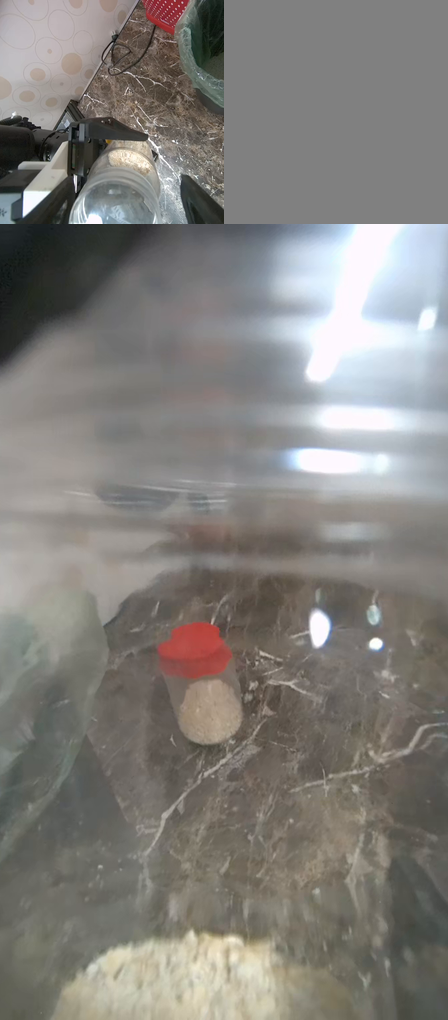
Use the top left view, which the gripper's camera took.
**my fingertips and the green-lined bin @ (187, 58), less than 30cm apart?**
Yes

